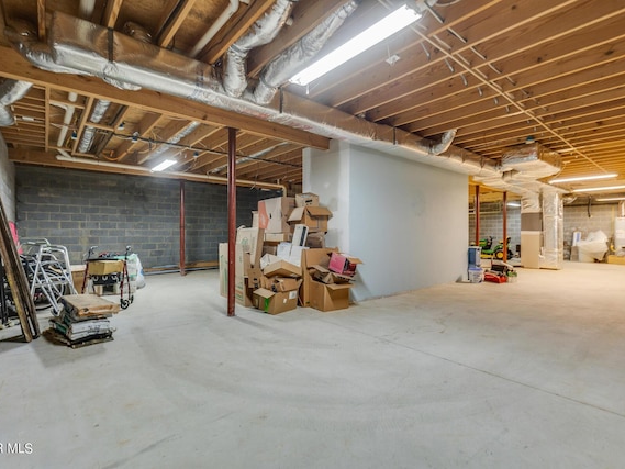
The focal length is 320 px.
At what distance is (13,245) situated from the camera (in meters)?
3.42

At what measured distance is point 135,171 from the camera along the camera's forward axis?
712 centimetres

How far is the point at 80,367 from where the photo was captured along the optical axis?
254 centimetres

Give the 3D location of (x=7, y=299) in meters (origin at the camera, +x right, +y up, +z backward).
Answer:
(-3.55, -0.76, -3.94)

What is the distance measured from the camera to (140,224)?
8.06 metres

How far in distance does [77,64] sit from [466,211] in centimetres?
684

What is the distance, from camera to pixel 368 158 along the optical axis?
16.1 feet

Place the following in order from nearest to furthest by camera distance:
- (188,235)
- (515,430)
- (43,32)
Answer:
(515,430), (43,32), (188,235)

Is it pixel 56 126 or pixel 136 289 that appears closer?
pixel 56 126

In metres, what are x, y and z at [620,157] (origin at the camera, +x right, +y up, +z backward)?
(6.16, 1.54, -6.20)

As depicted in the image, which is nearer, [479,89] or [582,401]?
[582,401]

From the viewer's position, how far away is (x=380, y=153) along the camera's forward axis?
5.11 meters

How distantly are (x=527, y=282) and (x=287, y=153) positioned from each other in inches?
224

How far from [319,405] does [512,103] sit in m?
3.86

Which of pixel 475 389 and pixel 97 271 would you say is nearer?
pixel 475 389

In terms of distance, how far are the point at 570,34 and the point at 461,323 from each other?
293cm

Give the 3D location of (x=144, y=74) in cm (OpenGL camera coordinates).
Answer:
(-128, 122, -253)

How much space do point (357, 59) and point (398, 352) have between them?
2.66m

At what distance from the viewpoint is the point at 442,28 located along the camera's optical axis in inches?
93.9

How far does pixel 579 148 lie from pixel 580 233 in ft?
24.8

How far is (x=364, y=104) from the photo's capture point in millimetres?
3928

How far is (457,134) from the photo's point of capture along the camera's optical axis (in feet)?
16.6

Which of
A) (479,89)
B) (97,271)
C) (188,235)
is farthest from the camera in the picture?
(188,235)
